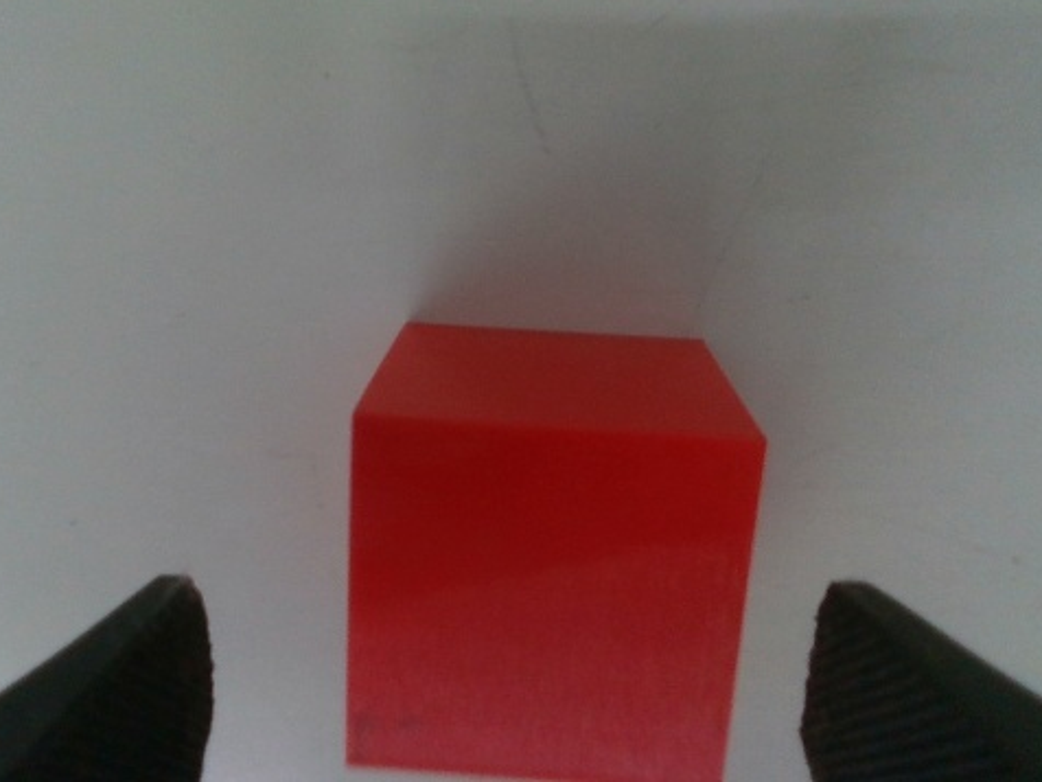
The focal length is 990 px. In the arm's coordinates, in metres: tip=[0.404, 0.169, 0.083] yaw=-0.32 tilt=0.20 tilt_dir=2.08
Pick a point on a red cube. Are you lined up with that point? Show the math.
Red cube: at (559, 450)
Going straight down, the gripper lands at: (517, 614)
Gap right in the image: about 0.004 m
Gap up in the image: about 0.022 m
Image right, in the arm's axes = (cos(yaw), sin(yaw)) = (cos(-0.32), sin(-0.32)) = (0.949, -0.315)
Image up, in the arm's axes = (-sin(yaw), cos(yaw)) = (0.315, 0.949)
Move = gap right * image right + gap up * image up = 0.004 * (0.949, -0.315) + 0.022 * (0.315, 0.949) = (0.011, 0.020) m
Target = tip + move = (0.404, 0.169) + (0.011, 0.020) = (0.415, 0.189) m
Length of the move = sqrt(0.011^2 + 0.020^2) = 0.023 m
Lined up (within 0.02 m)? 0.023 >= 0.02, so no
